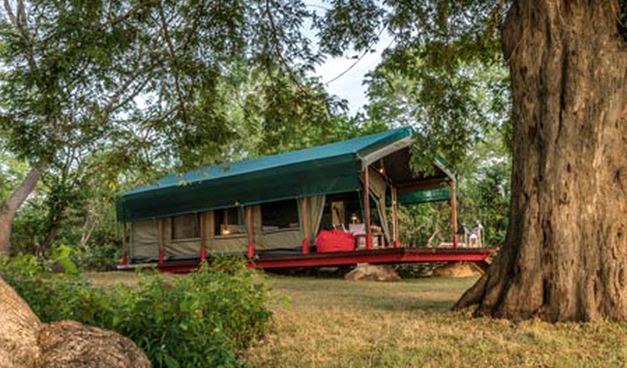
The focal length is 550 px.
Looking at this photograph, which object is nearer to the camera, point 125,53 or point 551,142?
point 551,142

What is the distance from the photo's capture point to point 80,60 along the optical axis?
7365 mm

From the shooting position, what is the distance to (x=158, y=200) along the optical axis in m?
17.9

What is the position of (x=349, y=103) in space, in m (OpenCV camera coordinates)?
(0.53, -1.18, 8.13)

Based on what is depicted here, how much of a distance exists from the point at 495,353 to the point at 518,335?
686 millimetres

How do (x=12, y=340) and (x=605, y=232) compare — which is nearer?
(x=12, y=340)

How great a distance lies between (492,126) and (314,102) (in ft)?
12.3

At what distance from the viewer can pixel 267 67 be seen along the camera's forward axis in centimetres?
862

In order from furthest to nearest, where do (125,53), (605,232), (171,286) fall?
(125,53) > (605,232) > (171,286)

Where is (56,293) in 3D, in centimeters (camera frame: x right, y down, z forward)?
(-209, 89, 450)

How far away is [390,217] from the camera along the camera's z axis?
59.8ft

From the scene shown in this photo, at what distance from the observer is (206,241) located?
17627 mm

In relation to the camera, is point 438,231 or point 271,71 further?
point 438,231

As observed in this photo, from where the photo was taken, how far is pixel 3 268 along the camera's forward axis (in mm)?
4587

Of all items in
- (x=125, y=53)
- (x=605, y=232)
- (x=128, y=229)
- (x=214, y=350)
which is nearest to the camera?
(x=214, y=350)

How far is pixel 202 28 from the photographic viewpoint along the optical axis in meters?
8.59

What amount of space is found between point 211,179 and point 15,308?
45.7 ft

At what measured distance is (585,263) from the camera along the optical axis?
5.43m

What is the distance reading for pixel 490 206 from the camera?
2229 centimetres

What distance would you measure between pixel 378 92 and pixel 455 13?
2.62 metres

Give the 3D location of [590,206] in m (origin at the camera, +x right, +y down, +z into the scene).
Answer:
(2.83, 0.23, 5.51)

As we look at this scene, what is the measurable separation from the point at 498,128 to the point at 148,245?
44.0ft

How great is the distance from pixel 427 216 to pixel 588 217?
17523 mm
